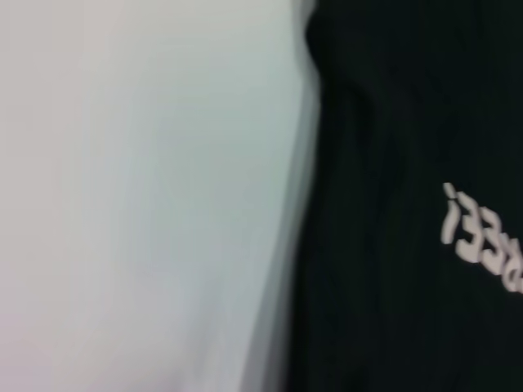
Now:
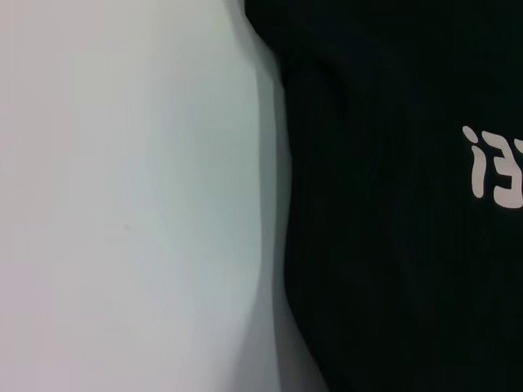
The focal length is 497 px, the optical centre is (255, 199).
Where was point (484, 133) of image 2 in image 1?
[460, 193]
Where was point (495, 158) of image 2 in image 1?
[464, 216]
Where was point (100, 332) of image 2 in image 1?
[149, 251]
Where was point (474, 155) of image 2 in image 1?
[448, 208]
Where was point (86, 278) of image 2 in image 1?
[148, 204]
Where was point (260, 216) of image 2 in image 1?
[281, 201]
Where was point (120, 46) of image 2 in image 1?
[210, 29]
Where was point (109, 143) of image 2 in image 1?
[186, 104]
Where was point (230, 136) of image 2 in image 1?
[273, 129]
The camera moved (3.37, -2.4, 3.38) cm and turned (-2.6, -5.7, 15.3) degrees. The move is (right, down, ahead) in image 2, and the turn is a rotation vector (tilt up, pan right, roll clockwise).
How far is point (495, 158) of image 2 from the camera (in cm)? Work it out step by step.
In image 1: (464, 216)
Lens distortion: small
Corrected for the turn = (464, 216) rotated by (2.6, 5.7, -15.3) degrees = (519, 129)
Shift in y = 129 - 158 = -29 px
Pixels from centre = 129 - 199 = -70 px
Depth = (focal length * move down - pixels from centre * move ahead) / shift = (497 * (-2.4) - (-70) * 3.38) / (-29) = (-1192.8 - (-236.6)) / (-29) = -956.2 / (-29) = 33.0 cm
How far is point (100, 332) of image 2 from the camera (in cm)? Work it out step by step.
In image 1: (149, 251)
Lens distortion: small
Corrected for the turn = (149, 251) rotated by (2.6, 5.7, -15.3) degrees = (214, 247)
Shift in x = 214 - 100 = 114 px
Pixels from centre = 214 - 255 = -41 px
Depth = (focal length * move right - pixels from centre * move ahead) / shift = (497 * 3.37 - (-41) * 3.38) / 114 = (1674.89 - (-138.58)) / 114 = 1813.47 / 114 = 15.9 cm
